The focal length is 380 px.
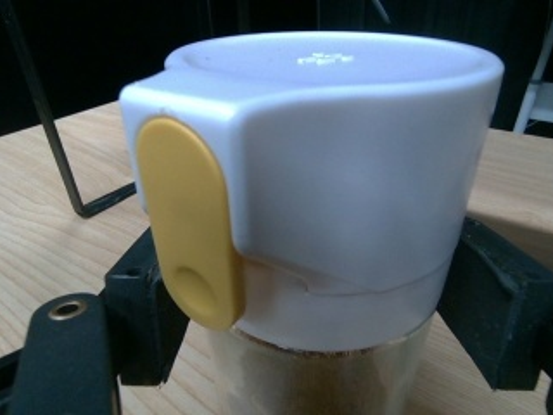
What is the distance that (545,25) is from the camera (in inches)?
48.40

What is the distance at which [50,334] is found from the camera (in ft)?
0.193

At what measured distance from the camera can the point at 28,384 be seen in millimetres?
50

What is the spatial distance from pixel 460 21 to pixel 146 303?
1817 millimetres

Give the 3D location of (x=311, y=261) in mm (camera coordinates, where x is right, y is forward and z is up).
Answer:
(5, 55, -8)

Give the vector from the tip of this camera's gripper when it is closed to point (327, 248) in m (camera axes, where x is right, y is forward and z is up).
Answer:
(-0.003, -0.059, 0.001)

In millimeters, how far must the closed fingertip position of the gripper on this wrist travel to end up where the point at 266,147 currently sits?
69

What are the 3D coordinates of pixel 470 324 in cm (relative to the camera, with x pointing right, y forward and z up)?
(4.1, 7.9, -2.5)

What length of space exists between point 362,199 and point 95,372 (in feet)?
0.144

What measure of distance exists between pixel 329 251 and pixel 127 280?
0.038m

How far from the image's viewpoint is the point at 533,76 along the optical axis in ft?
4.140

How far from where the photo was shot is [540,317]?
0.067m

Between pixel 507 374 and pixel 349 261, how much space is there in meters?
0.044

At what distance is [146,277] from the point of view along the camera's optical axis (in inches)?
2.69

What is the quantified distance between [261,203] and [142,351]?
44 mm

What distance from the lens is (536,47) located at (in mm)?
1274

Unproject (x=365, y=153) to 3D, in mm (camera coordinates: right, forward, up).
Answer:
(11, 48, 7)

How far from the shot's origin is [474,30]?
1.488 m

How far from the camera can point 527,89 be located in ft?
4.163
